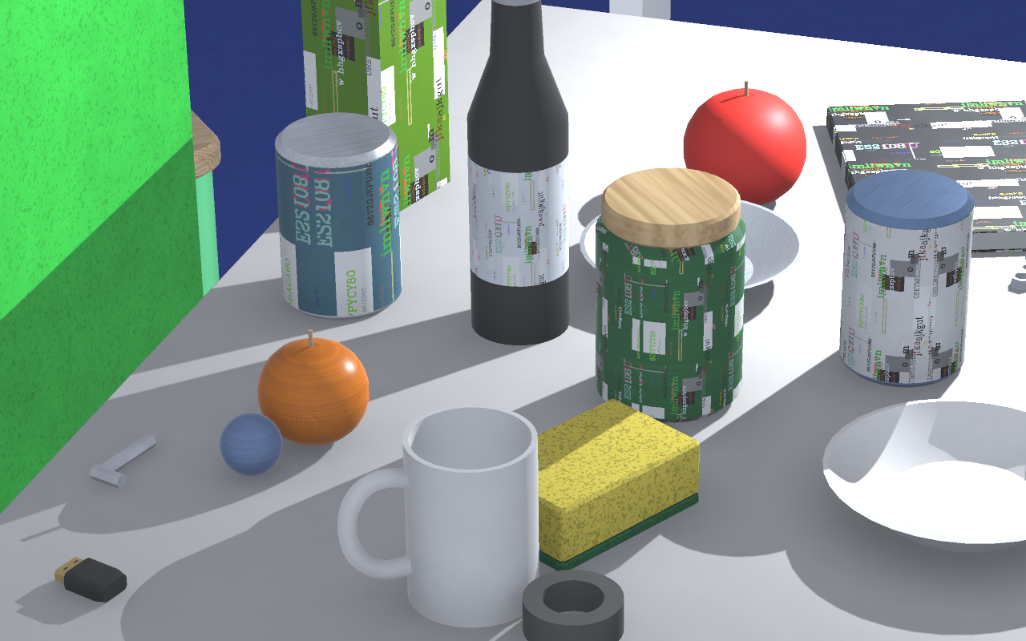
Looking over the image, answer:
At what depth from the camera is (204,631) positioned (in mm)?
1580

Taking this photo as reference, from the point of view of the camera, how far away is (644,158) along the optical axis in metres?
2.083

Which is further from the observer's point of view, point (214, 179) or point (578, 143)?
point (214, 179)

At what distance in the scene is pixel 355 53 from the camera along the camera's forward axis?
1959 millimetres

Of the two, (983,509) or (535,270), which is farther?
(535,270)

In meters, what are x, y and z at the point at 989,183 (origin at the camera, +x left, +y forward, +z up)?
(-0.312, 2.006, 0.089)

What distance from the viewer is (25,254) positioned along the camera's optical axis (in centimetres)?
224.6

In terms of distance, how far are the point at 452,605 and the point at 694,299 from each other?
9.98 inches

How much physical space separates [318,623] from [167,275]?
3.108ft

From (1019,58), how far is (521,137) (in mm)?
2659

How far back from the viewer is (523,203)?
1.805m

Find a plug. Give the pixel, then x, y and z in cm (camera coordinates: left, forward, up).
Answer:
[91,579], at (22.0, 160.4, -13.6)

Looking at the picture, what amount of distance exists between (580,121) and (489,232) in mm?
335

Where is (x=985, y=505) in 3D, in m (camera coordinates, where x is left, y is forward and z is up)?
(-0.258, 1.672, -0.101)

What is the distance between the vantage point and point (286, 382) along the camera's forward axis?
171.4 centimetres

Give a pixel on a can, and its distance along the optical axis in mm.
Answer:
[906,277], 1760 mm

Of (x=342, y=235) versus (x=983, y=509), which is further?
(x=342, y=235)

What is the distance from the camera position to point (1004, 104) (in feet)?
6.949

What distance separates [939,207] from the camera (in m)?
1.759
